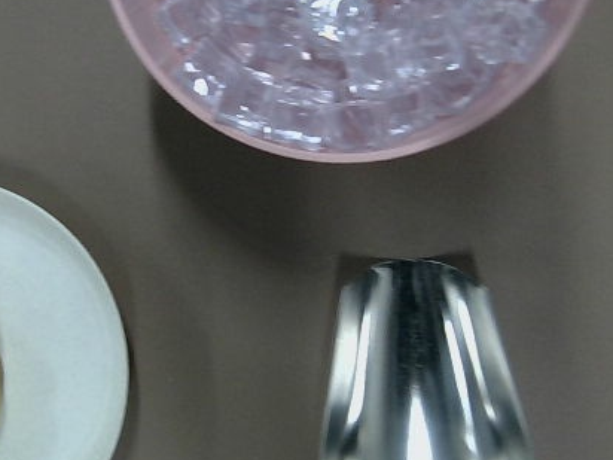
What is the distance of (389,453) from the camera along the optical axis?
1.086 feet

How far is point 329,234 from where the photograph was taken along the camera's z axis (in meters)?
0.362

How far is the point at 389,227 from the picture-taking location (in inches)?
14.19

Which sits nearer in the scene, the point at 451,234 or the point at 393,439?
the point at 393,439

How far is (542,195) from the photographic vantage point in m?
0.357

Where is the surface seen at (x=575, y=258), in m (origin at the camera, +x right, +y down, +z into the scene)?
(0.136, 0.014, 0.356)

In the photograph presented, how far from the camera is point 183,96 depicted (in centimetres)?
27.0

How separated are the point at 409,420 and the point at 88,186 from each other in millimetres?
206

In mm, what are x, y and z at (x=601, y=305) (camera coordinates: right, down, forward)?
(149, 38, 356)

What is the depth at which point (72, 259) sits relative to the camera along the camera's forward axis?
35.9cm

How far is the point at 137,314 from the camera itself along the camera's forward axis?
0.367 meters

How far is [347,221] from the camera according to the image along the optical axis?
1.186 feet

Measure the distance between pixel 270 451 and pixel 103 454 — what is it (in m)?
0.087

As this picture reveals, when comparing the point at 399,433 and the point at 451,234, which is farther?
the point at 451,234

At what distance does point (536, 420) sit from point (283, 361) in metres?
0.132

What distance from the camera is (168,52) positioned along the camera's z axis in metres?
0.281

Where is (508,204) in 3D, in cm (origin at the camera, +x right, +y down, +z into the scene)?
(10.3, -1.3, 35.8)

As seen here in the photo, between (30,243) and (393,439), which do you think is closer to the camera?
(393,439)

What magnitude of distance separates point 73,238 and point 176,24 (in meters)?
0.130

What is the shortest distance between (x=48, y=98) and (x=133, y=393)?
167 mm

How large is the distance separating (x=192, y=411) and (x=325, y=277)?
100 millimetres
